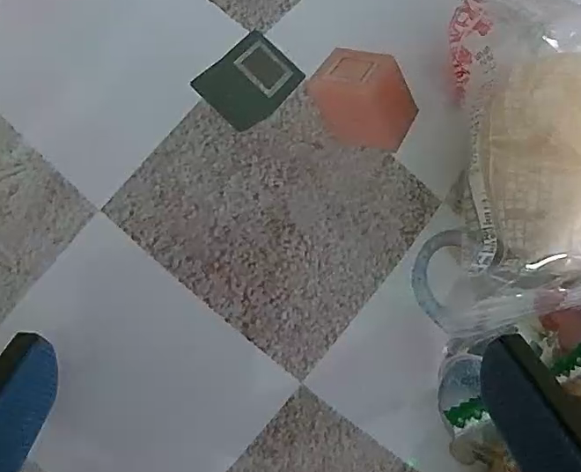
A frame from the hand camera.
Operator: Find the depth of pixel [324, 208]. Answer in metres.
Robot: Approximately 0.14 m.
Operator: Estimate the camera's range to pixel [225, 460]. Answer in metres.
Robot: The camera is 0.13 m from pixel [225, 460].
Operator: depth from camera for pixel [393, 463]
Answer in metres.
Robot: I'd say 0.14 m.
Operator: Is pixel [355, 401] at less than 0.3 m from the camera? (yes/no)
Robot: Yes
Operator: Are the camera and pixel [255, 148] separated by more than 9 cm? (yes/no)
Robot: Yes
